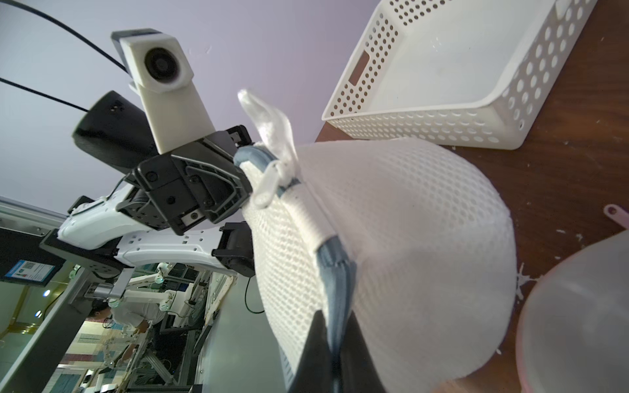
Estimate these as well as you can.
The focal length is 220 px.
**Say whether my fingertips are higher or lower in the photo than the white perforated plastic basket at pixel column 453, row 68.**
The fingertips are lower in the photo.

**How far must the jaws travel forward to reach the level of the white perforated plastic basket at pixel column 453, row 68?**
306 mm ahead.

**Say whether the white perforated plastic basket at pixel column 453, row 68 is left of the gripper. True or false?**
false

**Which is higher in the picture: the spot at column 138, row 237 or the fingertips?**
In the picture, the spot at column 138, row 237 appears higher than the fingertips.

